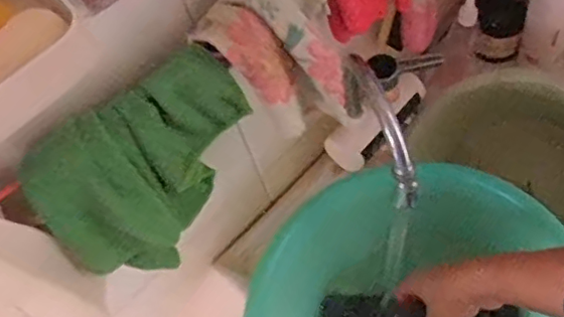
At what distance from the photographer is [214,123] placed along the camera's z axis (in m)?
0.51

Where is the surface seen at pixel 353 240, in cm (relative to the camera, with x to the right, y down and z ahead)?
(8.9, 9.9, 69.2)

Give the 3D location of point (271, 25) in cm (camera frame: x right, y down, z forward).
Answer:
(-0.6, -10.7, 47.3)

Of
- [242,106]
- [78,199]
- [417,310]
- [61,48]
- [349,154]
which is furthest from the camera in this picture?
[349,154]

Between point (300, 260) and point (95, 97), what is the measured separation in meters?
0.30

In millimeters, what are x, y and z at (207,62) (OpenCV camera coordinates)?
(-56, -77, 480)

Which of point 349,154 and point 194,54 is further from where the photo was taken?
point 349,154

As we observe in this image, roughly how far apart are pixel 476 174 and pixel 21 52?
0.47m

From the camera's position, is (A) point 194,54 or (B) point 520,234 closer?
(A) point 194,54

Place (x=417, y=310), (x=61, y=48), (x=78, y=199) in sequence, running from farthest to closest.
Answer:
(x=417, y=310) > (x=78, y=199) > (x=61, y=48)

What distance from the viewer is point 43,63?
350mm

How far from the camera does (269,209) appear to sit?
77.6cm

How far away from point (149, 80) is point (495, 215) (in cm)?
39.8

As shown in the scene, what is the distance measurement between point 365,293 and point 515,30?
439 mm

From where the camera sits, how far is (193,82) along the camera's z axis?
0.49 m

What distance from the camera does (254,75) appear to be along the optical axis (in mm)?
481

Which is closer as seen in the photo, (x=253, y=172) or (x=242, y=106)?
(x=242, y=106)

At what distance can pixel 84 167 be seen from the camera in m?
0.45

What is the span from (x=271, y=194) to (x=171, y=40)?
1.031 feet

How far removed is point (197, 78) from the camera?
19.14 inches

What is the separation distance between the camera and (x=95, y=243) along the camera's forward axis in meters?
0.49

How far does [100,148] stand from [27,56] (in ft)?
0.38

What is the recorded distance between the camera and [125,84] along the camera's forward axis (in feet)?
1.63
